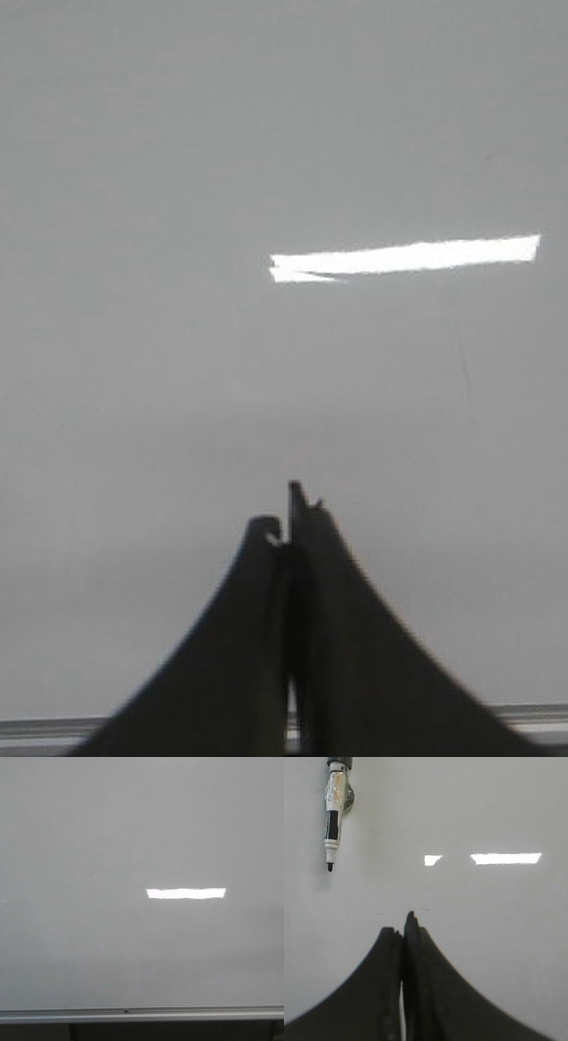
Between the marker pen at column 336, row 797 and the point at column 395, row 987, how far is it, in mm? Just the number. 276
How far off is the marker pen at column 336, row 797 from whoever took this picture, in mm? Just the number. 321
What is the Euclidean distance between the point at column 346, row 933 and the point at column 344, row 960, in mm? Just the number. 28
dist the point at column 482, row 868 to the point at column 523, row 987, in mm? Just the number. 128
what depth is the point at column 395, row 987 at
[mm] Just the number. 85
